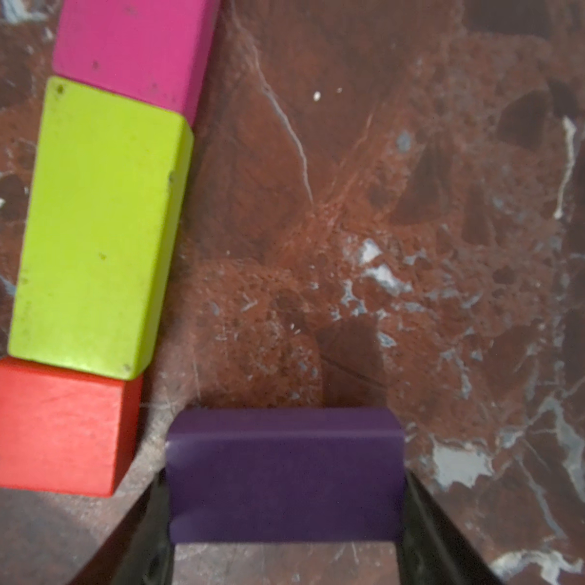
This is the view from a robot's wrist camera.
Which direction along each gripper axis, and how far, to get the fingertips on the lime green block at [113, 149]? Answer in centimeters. Move 4cm left, 8cm up and 2cm forward.
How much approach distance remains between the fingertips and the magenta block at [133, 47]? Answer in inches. That'd be 1in.
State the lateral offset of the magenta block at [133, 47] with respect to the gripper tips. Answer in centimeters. That's 3cm left.
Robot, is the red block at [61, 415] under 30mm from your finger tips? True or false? False
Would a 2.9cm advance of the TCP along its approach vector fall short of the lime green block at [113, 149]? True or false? False
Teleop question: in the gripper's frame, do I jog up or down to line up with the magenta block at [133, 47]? Move the gripper up.
